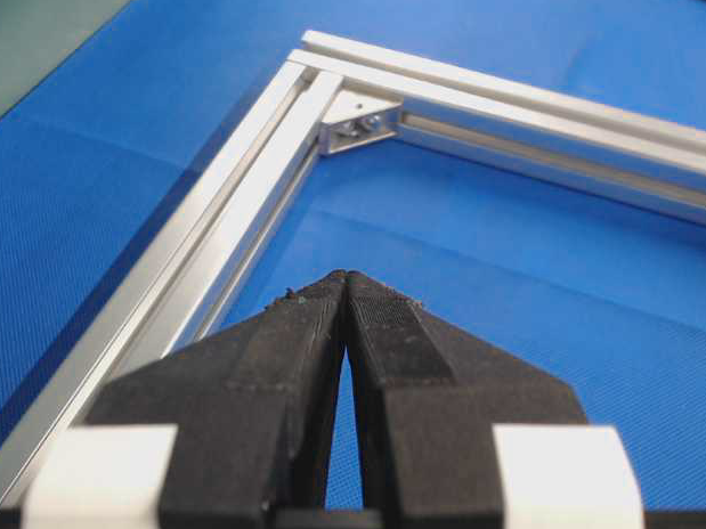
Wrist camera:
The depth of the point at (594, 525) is 61 mm.
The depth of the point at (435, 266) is 299 mm.
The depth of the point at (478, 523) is 61 mm.
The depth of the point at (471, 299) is 290 mm.
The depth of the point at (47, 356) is 258 mm.
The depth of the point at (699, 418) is 262 mm.
